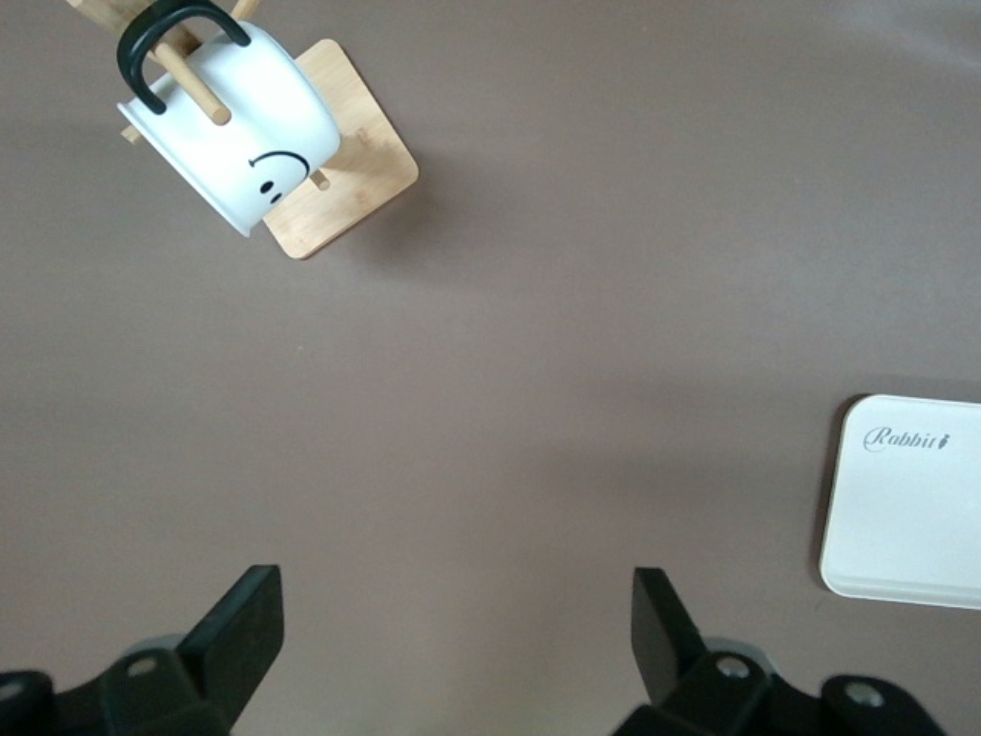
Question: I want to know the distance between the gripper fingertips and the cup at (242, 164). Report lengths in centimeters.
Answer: 27.0

